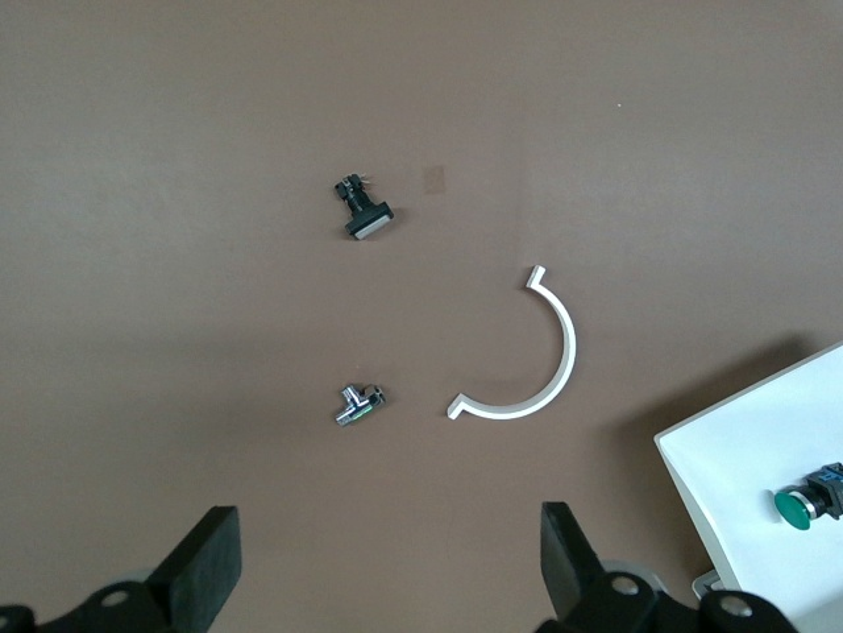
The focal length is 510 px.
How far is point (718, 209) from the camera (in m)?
0.559
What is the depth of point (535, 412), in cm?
58.7
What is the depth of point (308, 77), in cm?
54.3
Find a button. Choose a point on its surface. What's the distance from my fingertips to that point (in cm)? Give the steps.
Where the fingertips would meet: at (393, 515), depth ≈ 16.4 cm
Button: at (806, 501), depth ≈ 49.5 cm
Ahead = object depth − fingertip depth = 49.5 − 16.4 = 33.1 cm
Right of the fingertips ≈ 38.3 cm
Down from the fingertips ≈ 11.3 cm
Total distance = √(ahead² + right² + down²) = √(33.1² + 38.3² + 11.3²) = 51.9 cm
